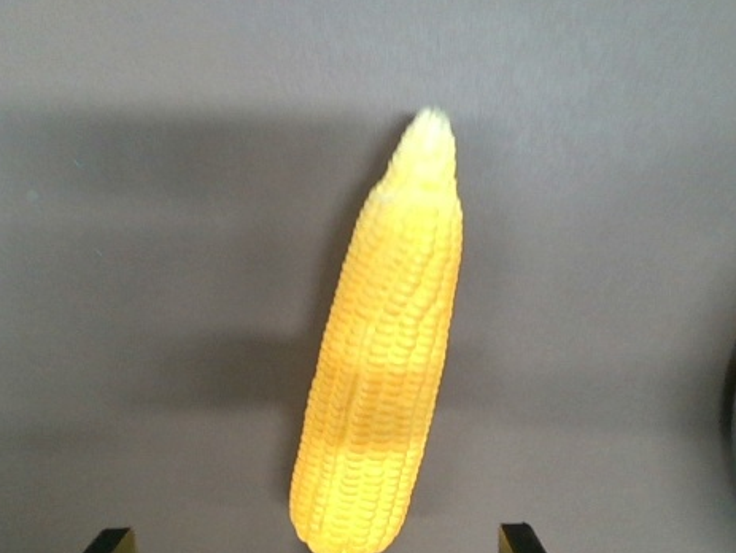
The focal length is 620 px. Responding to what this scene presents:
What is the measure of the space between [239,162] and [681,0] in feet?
0.567

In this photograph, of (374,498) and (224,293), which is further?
(224,293)

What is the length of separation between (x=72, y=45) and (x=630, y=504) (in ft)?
1.005

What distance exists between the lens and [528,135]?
0.240 metres

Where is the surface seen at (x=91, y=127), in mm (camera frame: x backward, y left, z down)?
(-237, 106, -57)

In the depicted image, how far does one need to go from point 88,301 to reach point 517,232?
0.179 meters

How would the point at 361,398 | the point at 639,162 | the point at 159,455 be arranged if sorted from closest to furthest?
1. the point at 361,398
2. the point at 639,162
3. the point at 159,455

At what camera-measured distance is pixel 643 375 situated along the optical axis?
26.6 centimetres

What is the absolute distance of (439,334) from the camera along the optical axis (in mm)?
221

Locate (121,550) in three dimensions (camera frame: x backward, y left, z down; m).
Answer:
(-0.136, 0.057, 0.063)

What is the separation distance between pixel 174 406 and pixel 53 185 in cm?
10.4

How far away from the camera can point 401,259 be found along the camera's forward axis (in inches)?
8.23

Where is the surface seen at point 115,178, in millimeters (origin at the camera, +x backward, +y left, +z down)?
(-242, 100, -38)

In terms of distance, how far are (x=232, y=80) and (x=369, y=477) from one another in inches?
6.22

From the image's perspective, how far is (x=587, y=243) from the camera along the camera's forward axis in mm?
251

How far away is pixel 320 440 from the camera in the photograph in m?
0.229

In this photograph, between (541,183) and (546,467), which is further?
(546,467)

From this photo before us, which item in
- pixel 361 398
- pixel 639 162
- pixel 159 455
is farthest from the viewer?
pixel 159 455

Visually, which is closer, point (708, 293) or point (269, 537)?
point (708, 293)

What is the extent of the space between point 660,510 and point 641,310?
0.102 meters

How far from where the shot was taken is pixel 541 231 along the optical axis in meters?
0.249

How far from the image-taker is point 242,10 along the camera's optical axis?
0.227 meters

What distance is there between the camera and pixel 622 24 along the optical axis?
0.752 feet
